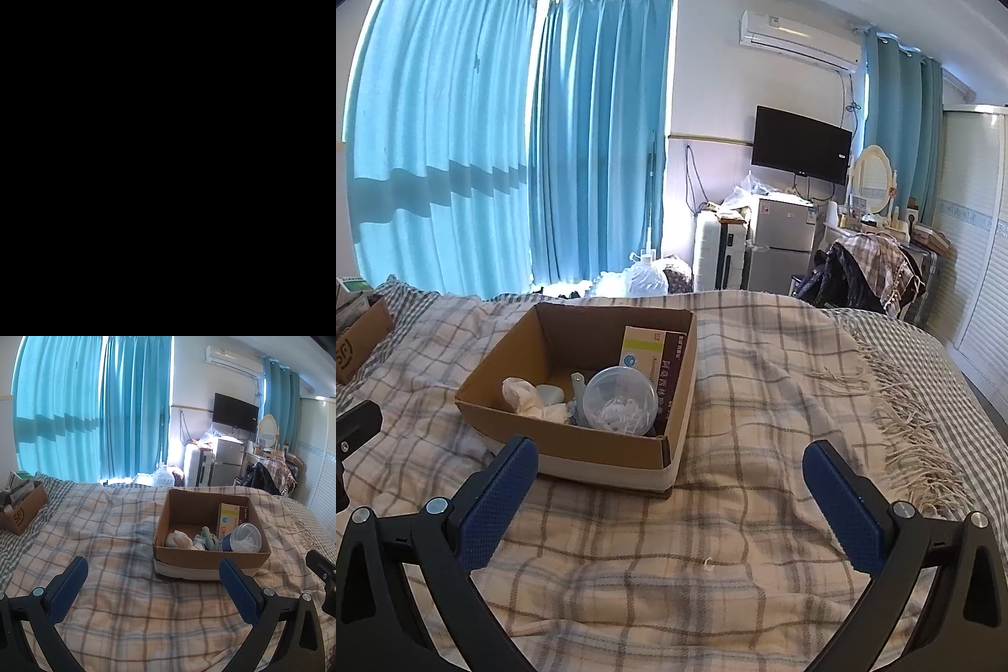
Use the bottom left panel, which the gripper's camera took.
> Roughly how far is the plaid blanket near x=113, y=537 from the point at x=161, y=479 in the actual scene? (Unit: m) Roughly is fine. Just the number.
1.38
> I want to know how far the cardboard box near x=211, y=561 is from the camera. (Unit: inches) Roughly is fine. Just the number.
10
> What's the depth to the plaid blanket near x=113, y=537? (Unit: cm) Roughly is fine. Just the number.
36
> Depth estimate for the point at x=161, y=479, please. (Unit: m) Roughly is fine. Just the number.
1.69
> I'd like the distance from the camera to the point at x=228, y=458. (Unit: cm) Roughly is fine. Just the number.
186
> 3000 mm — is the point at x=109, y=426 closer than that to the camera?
Yes
